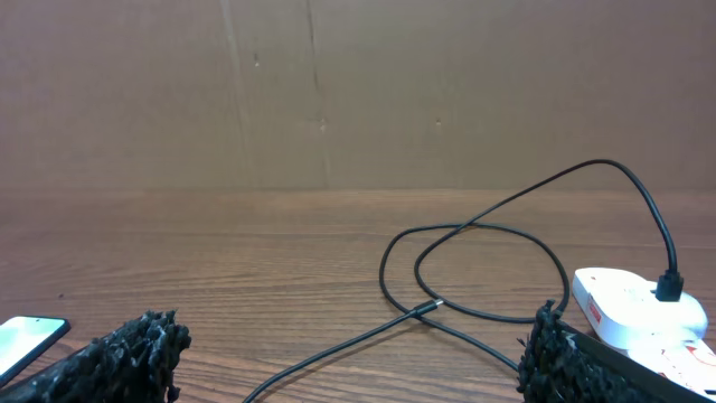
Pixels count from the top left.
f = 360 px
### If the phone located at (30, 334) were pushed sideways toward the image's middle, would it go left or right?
Right.

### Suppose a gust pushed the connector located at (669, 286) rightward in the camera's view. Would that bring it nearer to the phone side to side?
No.

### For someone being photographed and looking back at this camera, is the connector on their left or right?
Left.

